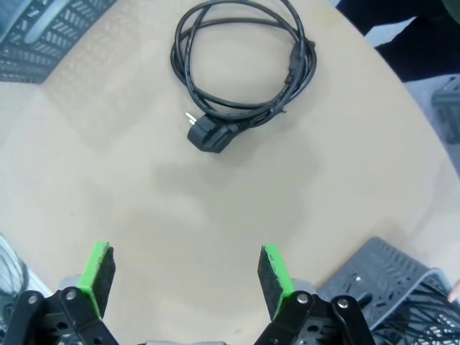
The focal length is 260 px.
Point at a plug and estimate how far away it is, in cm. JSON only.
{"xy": [210, 134], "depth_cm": 26.4}
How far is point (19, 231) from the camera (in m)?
0.315
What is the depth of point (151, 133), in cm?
29.6
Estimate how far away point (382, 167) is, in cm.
30.3
